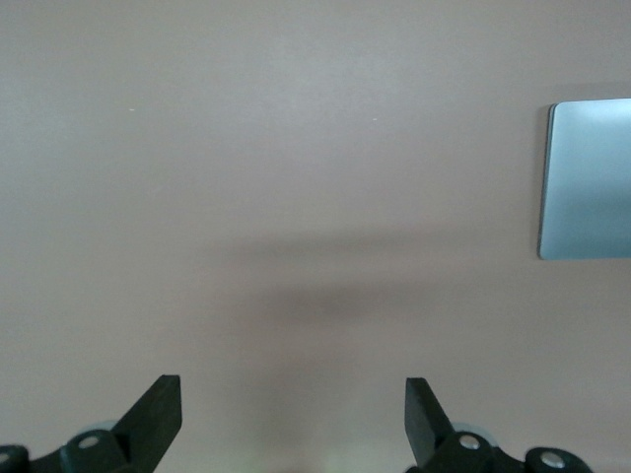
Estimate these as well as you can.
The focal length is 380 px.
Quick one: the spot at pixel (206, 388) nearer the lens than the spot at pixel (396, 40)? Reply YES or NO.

NO

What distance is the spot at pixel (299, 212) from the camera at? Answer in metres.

That's 0.532m.

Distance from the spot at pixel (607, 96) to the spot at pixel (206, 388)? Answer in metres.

Somewhere around 0.697m.

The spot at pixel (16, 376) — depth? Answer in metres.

0.612m or so.

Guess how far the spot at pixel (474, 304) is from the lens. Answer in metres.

It's roughly 0.552m from the lens.

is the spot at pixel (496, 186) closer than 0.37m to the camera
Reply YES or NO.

NO

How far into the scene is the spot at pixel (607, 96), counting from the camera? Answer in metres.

Close to 0.481m.

